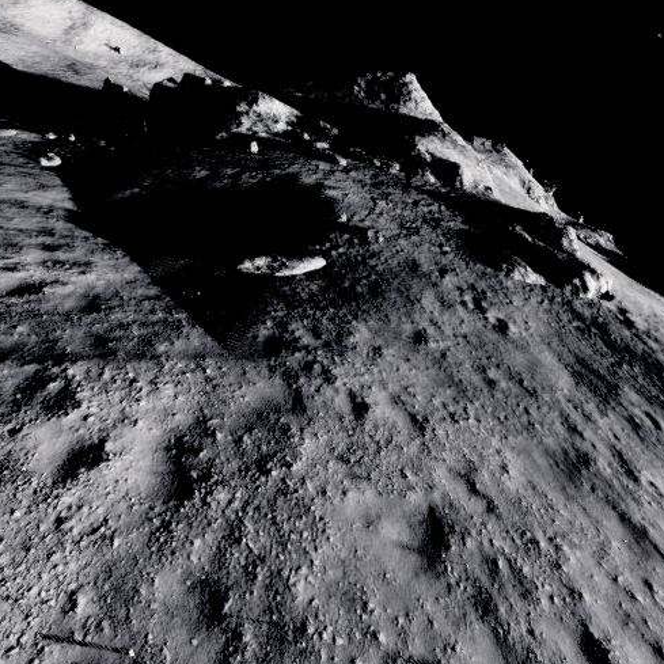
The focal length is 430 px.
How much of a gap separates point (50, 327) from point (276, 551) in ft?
15.1

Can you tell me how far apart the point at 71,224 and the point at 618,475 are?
13.9 m

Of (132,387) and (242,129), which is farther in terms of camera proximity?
(242,129)

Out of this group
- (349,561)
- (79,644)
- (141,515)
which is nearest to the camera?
(79,644)

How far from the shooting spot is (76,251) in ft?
31.0

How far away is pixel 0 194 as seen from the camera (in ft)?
37.7

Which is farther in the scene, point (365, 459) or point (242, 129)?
point (242, 129)

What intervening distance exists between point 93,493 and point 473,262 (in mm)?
17223

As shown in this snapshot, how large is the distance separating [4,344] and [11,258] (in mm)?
3201

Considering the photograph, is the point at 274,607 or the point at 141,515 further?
the point at 141,515

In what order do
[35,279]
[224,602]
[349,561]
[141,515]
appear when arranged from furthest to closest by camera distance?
1. [35,279]
2. [349,561]
3. [141,515]
4. [224,602]

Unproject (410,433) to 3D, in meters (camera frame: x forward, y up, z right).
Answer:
(7.04, -1.67, 1.27)

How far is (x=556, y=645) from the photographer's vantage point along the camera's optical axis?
178 inches

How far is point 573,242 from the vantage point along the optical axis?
83.7 feet

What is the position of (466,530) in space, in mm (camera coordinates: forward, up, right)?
(5550, -2559, 1722)

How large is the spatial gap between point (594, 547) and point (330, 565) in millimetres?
4228

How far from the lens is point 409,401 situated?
7.97 m

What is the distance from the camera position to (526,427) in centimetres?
870

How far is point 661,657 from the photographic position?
4.94 metres

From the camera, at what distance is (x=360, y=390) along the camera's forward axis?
7.65 meters

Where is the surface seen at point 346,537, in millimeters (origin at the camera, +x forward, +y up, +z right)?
(4751, -2295, 163)

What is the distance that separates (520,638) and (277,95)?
44.6 meters

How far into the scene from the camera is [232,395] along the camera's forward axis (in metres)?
6.21
